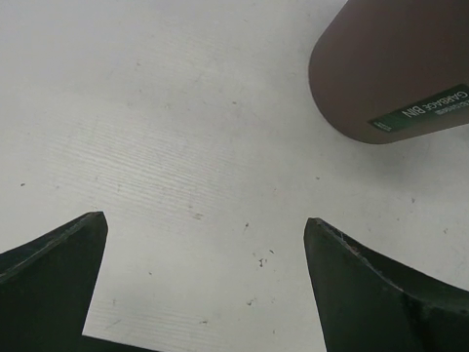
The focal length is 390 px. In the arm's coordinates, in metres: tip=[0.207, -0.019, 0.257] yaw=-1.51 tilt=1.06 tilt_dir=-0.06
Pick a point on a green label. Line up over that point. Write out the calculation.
Green label: pixel (421, 107)
Going straight down, the gripper lands at: (163, 235)
Offset right in the picture ≈ 0.200 m
Offset up in the picture ≈ 0.103 m
Picture right, in the arm's axes = (cos(yaw), sin(yaw)) = (cos(-1.51), sin(-1.51)) = (0.061, -0.998)
Picture up, in the arm's axes = (-sin(yaw), cos(yaw)) = (0.998, 0.061)
Move = offset right × picture right + offset up × picture up = 0.200 × (0.061, -0.998) + 0.103 × (0.998, 0.061) = (0.115, -0.193) m
New position = tip + move = (0.207, -0.019) + (0.115, -0.193) = (0.322, -0.212) m
Distance to move = √(0.115² + (-0.193)²) = 0.225 m
Lined up to begin with (within 0.02 m)? 0.225 ≥ 0.02, so no
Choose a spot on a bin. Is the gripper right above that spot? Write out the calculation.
Bin: pixel (404, 48)
Going straight down, the gripper lands at: (163, 235)
Offset right in the picture ≈ 0.163 m
Offset up in the picture ≈ 0.135 m
Picture right, in the arm's axes = (cos(yaw), sin(yaw)) = (cos(-1.51), sin(-1.51)) = (0.061, -0.998)
Picture up, in the arm's axes = (-sin(yaw), cos(yaw)) = (0.998, 0.061)
Move = offset right × picture right + offset up × picture up = 0.163 × (0.061, -0.998) + 0.135 × (0.998, 0.061) = (0.145, -0.154) m
New position = tip + move = (0.207, -0.019) + (0.145, -0.154) = (0.352, -0.173) m
Distance to move = √(0.145² + (-0.154)²) = 0.212 m
Lined up (within 0.02 m)? 0.212 ≥ 0.02, so no
